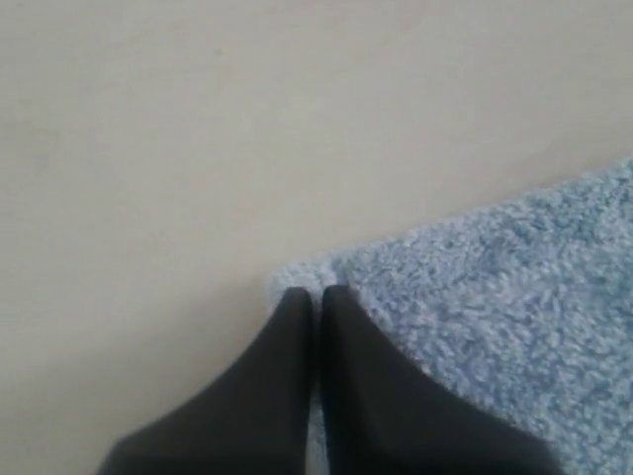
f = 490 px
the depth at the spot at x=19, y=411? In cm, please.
14.1
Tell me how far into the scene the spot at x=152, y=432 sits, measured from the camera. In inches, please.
2.3
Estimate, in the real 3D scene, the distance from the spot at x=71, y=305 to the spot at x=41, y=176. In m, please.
0.047
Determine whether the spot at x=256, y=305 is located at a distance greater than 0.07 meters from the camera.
yep
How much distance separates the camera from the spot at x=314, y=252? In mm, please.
143
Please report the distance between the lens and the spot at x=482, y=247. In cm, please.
13.4
